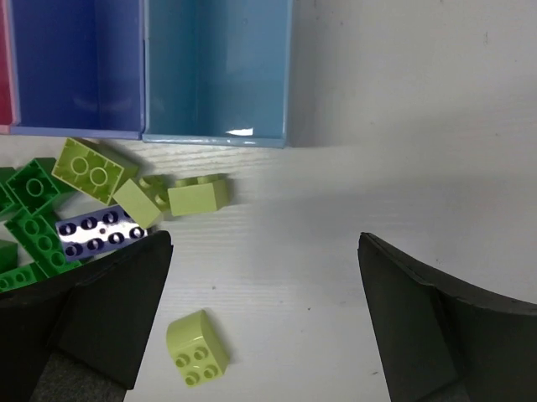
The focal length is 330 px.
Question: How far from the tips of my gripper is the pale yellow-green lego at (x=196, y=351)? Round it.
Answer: Around 14 cm to the pale yellow-green lego at (x=196, y=351).

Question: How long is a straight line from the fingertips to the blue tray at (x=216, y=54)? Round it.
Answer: 15 cm from the fingertips.

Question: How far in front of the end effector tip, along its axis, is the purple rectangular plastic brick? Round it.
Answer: 5 cm more.

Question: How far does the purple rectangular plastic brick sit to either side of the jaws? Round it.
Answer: It comes to 13 cm left.

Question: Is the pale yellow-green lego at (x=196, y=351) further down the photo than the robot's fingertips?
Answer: Yes.

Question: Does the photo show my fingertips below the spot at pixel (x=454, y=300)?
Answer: No.

